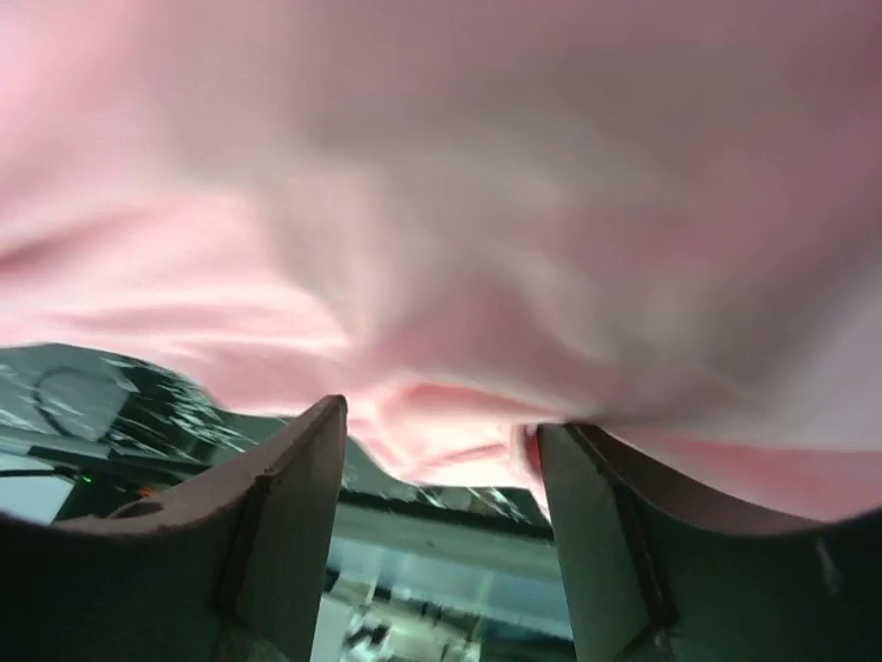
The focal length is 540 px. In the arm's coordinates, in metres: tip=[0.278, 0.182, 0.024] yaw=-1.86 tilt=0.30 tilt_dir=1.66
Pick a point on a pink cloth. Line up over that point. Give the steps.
Pink cloth: pixel (478, 219)
Going straight down, the gripper lands at: (440, 407)
Offset right in the picture ≈ 0.005 m
Offset up in the picture ≈ 0.058 m
Picture right, in the arm's axes = (cos(yaw), sin(yaw)) = (cos(-1.86), sin(-1.86)) = (-0.285, -0.958)
Picture up, in the arm's axes = (-sin(yaw), cos(yaw)) = (0.958, -0.285)
Move = offset right × picture right + offset up × picture up = 0.005 × (-0.285, -0.958) + 0.058 × (0.958, -0.285) = (0.054, -0.021) m
Target = tip + move = (0.278, 0.182) + (0.054, -0.021) = (0.332, 0.161) m
Length of the move = √(0.054² + (-0.021)²) = 0.058 m
Already lined up (within 0.02 m)? 0.058 ≥ 0.02, so no
